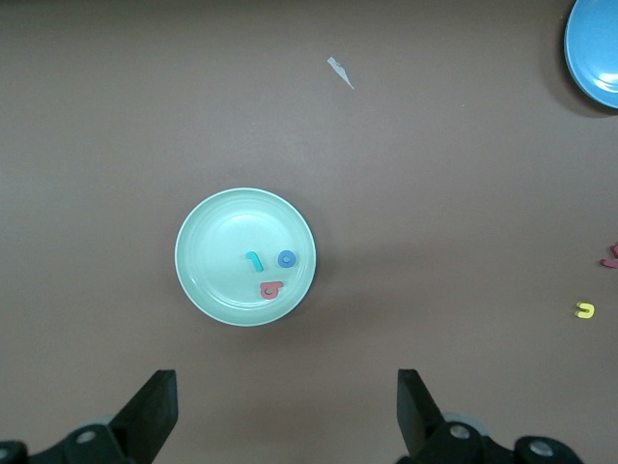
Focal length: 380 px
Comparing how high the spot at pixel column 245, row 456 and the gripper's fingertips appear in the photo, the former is lower.
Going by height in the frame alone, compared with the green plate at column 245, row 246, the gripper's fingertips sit lower.
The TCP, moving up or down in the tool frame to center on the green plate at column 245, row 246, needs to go 1.3 centimetres up.
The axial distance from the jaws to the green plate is 38.8 centimetres.
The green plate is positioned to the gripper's left.
